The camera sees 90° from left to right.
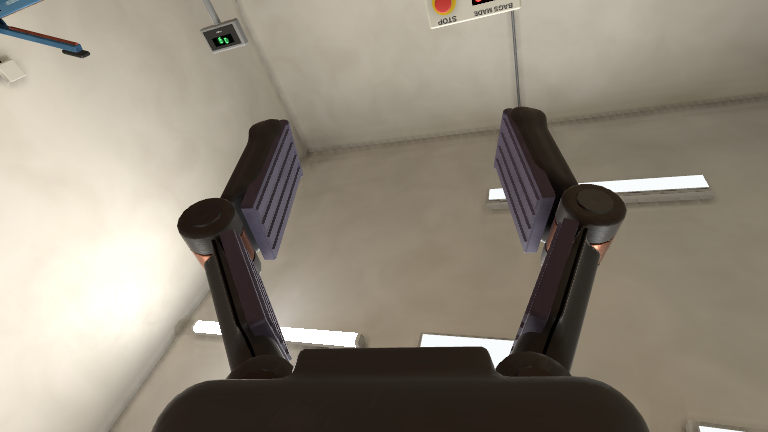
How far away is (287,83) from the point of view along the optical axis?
3601 mm

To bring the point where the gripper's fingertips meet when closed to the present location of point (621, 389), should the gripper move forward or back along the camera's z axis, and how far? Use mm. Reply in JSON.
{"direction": "forward", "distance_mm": 1440}

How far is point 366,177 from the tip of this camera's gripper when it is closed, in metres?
3.270

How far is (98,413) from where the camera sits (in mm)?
2093

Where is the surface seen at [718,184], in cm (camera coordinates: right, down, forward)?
(193.4, -18.2, 222.6)

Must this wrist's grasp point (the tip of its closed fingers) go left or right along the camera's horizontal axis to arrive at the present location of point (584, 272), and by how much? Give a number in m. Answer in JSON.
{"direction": "right", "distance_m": 0.043}

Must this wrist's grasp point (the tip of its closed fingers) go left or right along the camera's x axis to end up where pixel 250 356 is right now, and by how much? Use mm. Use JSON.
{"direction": "left", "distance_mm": 32}

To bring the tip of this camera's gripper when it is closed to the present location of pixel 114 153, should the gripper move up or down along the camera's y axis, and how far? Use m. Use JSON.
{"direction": "up", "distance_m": 0.341}

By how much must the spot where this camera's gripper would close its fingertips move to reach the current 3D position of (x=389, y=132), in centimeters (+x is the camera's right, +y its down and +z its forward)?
(4.8, -77.6, 354.1)

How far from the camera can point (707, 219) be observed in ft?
6.790

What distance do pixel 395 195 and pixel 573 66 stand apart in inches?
64.70

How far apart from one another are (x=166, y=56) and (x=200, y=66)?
0.282m

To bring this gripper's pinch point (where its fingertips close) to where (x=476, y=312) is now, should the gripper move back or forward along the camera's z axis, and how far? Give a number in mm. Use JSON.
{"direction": "forward", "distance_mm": 1907}

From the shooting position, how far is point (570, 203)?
0.095m

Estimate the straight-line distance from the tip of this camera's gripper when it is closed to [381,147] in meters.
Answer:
3.646

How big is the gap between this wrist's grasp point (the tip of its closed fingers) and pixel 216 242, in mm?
66

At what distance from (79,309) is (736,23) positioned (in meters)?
4.253

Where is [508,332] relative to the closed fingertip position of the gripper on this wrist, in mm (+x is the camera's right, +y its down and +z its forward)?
(611, 597, 1769)

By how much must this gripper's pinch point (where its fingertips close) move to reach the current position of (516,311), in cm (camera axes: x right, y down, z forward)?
(67.7, 51.2, 184.4)

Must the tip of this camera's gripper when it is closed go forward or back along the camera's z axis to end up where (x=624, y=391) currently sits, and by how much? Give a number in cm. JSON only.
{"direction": "forward", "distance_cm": 143.2}
